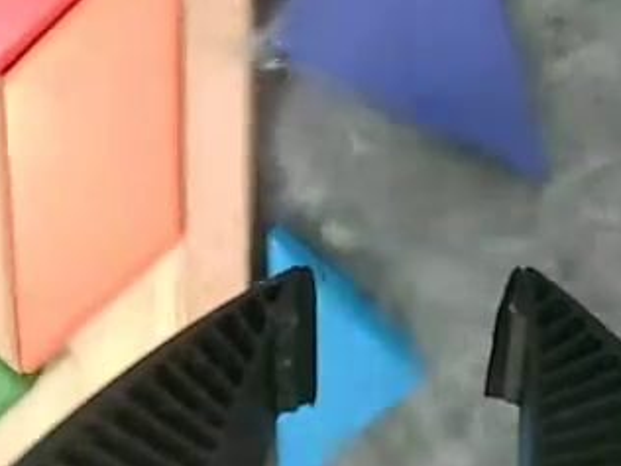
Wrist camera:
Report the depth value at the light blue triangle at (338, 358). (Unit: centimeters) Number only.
15.2
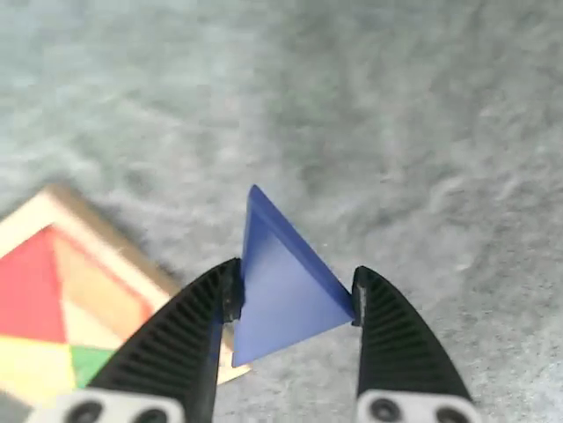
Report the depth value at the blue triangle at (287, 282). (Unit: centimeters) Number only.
11.5
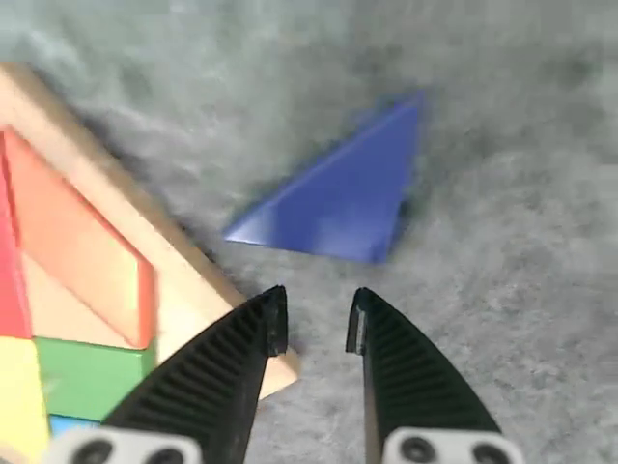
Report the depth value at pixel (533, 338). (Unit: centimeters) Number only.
14.5
